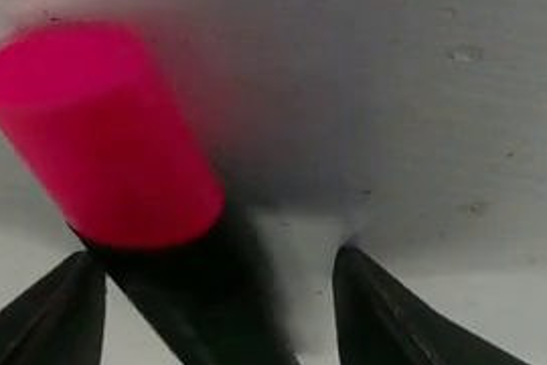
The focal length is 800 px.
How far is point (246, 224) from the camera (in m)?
0.140
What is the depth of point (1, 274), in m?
0.160
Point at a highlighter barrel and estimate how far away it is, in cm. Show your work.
Position in the image: (213, 331)
Endpoints: (168, 345), (268, 263)
Apparent size = √((268 − 168)² + (345 − 263)²) = 129 px
Real size ≈ 2.4 cm
Distance = focal length × real size ÷ apparent size = 800 × 2.4 ÷ 129 = 14.9 cm
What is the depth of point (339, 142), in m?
0.124
